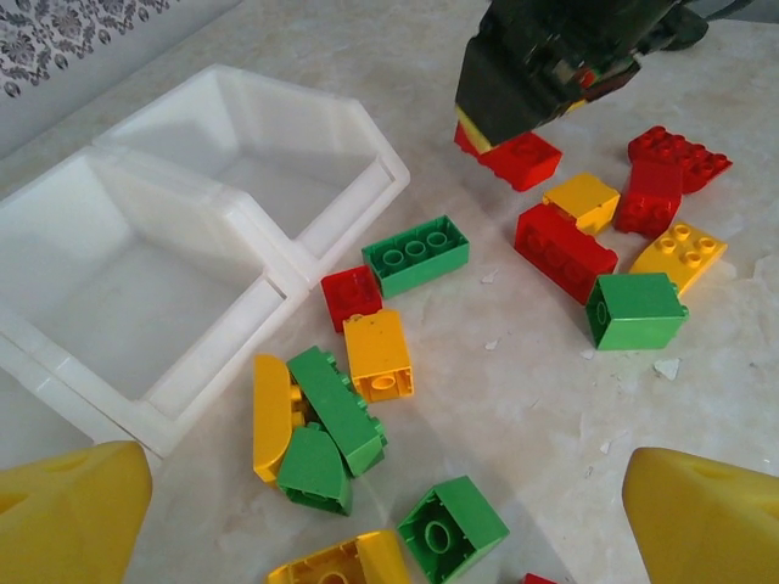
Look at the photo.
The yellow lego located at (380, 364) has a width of three centimetres.
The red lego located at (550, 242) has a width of three centimetres.
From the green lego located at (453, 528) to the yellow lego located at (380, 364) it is eight centimetres.
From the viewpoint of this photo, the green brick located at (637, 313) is twenty-five centimetres away.
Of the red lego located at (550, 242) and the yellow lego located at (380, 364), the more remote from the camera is the red lego.
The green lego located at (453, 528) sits twenty-one centimetres from the camera.
